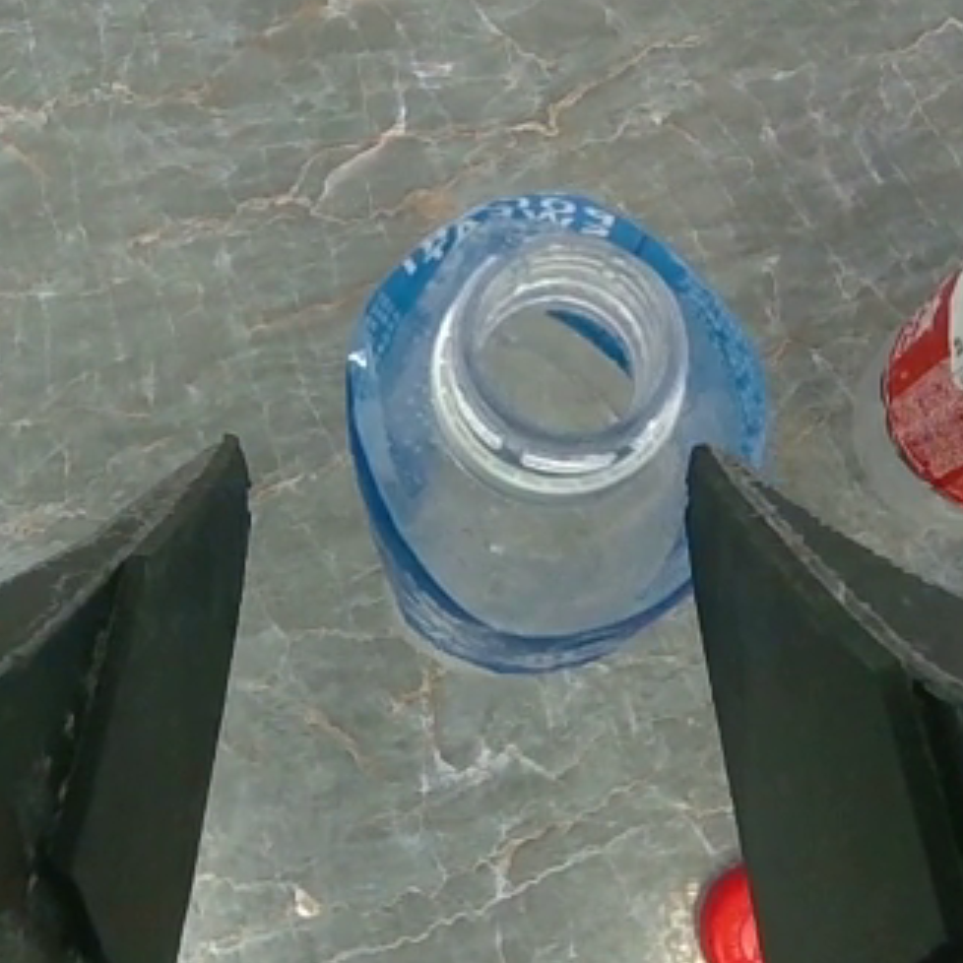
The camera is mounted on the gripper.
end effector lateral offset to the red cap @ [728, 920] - right 6.4 centimeters
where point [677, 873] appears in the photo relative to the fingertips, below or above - below
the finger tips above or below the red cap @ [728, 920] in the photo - above
